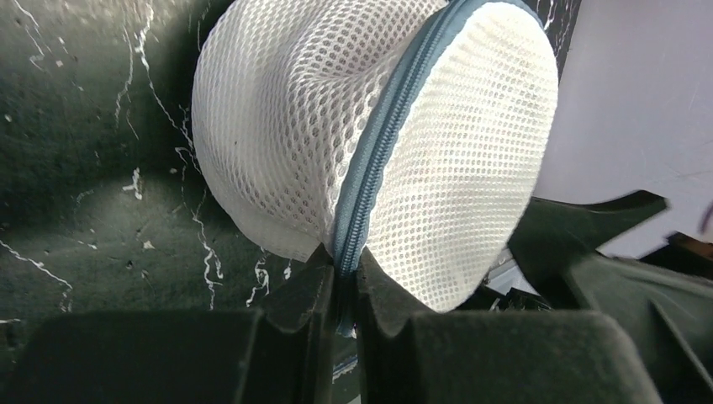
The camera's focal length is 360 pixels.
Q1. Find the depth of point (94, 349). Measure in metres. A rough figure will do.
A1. 0.03 m or so.

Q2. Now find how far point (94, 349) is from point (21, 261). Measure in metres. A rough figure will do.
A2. The distance is about 0.18 m.

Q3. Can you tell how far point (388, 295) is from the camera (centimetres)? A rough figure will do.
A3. Roughly 9 cm.

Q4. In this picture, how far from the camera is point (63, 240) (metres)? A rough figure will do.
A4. Depth: 0.17 m.

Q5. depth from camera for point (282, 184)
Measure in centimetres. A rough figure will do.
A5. 13 cm or so.

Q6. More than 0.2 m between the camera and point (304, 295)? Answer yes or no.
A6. no

